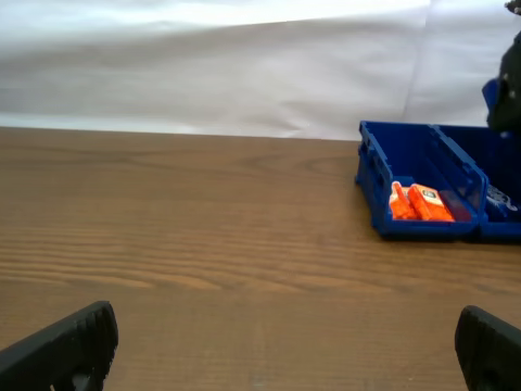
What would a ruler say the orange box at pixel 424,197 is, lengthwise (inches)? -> 2 inches.
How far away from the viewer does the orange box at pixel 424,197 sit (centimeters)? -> 39 centimeters.
